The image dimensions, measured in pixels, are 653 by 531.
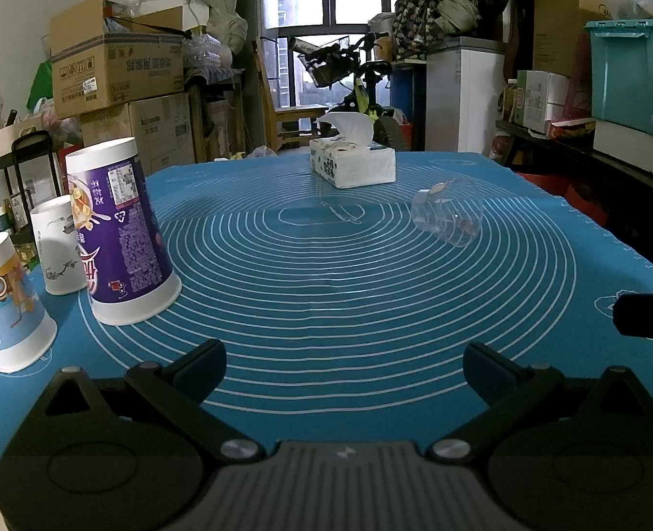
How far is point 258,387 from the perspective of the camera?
181 mm

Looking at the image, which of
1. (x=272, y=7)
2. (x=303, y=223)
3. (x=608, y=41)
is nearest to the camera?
(x=303, y=223)

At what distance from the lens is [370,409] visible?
16.5cm

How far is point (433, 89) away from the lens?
5.829ft

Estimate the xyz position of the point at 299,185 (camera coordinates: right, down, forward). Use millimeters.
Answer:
(-39, -111, 496)

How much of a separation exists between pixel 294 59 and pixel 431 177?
2.990 m

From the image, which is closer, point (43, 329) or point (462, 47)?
point (43, 329)

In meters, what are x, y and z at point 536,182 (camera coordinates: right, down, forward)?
(0.677, -0.267, 1.004)

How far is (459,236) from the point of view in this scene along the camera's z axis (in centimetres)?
33.1

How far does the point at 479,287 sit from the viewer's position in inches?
9.95

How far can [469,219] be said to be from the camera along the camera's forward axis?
36.9 cm

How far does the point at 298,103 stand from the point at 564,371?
3331mm

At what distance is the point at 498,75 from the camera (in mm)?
1307

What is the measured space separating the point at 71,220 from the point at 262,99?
2033 mm

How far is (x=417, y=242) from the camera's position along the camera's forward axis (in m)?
0.324

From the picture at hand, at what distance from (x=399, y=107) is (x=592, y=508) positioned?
2669 mm

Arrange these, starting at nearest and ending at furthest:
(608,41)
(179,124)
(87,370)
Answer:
(87,370) → (608,41) → (179,124)

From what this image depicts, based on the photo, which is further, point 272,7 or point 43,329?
point 272,7

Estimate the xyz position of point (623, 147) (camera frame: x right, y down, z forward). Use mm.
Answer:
(702, -278, 607)

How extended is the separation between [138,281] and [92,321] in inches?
2.32

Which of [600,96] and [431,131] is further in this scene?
[431,131]

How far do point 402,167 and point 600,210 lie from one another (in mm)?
578

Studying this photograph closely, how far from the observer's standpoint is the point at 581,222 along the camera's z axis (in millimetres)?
352
